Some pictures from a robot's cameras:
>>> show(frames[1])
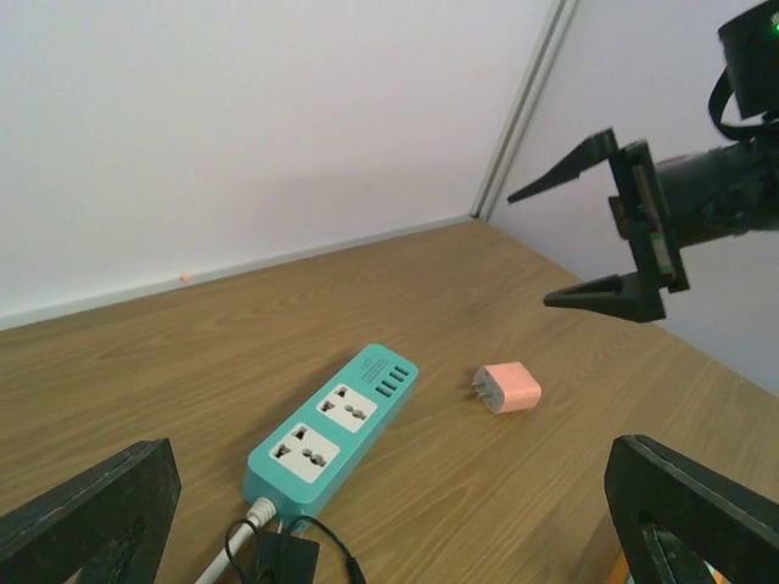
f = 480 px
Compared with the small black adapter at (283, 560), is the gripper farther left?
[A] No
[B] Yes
[A]
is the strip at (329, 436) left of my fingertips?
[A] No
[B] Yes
[B]
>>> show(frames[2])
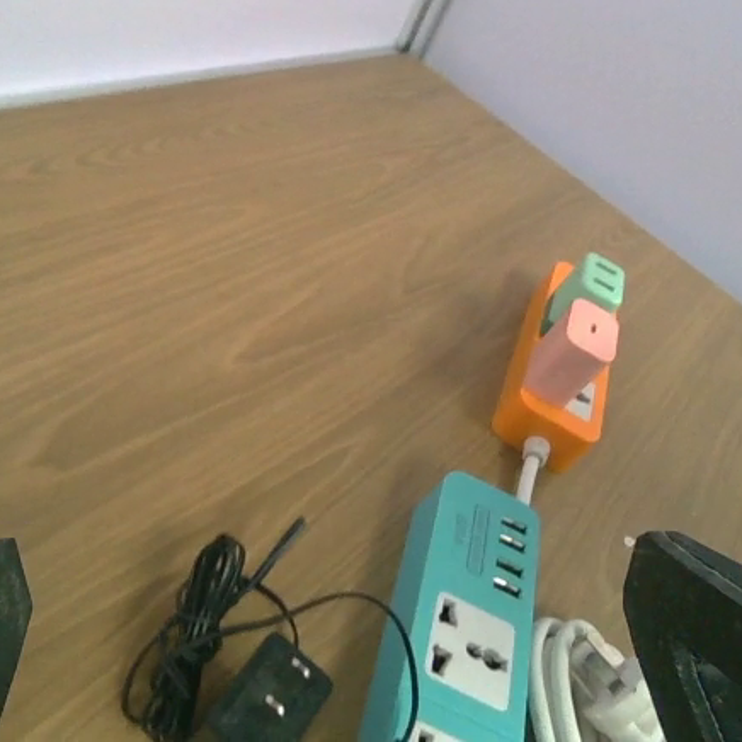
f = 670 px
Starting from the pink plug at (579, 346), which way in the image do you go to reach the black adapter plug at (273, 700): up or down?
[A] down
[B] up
[A]
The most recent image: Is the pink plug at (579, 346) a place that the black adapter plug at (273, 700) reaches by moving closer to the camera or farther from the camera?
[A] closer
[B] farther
[B]
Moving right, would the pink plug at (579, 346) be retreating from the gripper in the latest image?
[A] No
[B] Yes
[B]
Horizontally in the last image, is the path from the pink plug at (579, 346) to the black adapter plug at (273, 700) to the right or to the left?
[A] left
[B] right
[A]
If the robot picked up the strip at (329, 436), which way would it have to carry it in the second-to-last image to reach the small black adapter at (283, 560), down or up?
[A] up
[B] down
[B]
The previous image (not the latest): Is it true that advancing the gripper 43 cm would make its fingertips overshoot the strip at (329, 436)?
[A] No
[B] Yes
[B]
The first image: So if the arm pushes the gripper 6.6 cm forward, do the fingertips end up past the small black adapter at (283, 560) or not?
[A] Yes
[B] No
[B]
